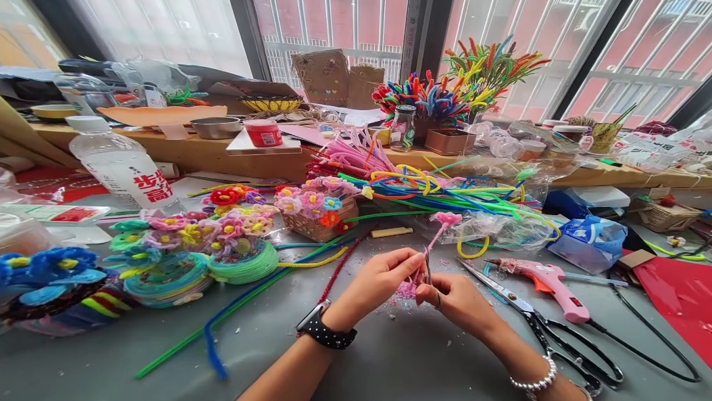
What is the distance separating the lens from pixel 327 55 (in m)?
0.903

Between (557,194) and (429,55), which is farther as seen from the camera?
(429,55)

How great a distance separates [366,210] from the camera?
1.669 ft

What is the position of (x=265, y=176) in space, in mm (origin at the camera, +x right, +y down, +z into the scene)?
(-240, -92, 662)

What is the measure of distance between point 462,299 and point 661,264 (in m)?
0.459

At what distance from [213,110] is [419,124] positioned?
531 millimetres

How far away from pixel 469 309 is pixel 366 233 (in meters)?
0.244

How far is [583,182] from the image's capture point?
0.455m

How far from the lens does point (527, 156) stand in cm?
45.1

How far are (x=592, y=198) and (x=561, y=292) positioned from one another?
0.382 m

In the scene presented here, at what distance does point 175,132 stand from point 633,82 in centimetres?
176.8

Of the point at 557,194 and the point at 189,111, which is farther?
the point at 189,111

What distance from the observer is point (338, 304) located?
21.3 cm

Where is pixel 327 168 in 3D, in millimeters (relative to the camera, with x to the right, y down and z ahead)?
(-49, -83, 433)

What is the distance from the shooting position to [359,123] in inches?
29.57

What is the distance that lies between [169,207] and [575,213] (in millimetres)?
880

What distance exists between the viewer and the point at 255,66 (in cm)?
96.5

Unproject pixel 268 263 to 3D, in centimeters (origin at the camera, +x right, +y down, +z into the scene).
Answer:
(-11.4, 11.7, 33.2)

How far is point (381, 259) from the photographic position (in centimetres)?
23.3

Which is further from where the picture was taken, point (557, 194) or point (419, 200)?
point (557, 194)

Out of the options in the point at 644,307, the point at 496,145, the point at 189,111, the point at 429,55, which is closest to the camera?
the point at 644,307

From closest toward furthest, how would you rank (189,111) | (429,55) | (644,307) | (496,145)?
(644,307) < (496,145) < (189,111) < (429,55)

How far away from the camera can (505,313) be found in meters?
0.260
